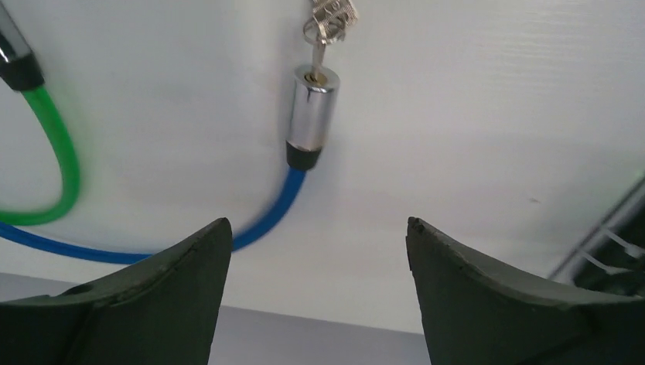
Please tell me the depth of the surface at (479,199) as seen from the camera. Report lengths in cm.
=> Around 23.0 cm
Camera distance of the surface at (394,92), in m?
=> Around 0.184 m
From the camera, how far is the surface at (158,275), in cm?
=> Around 8.4 cm
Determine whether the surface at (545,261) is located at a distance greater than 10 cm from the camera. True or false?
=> True
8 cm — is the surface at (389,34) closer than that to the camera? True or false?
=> False
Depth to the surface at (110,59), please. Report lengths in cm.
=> Around 19.4 cm
